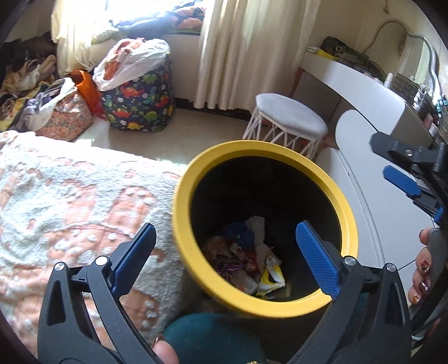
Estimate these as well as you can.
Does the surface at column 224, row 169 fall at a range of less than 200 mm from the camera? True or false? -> false
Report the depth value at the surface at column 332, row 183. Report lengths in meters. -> 0.264 m or so.
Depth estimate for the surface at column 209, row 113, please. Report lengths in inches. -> About 53.2 in.
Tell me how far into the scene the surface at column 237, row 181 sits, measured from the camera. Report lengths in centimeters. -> Looks like 30.9 cm.
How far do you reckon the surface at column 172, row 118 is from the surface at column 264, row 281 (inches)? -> Estimated: 48.8 in.
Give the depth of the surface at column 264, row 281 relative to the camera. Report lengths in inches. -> Around 12.0 in.
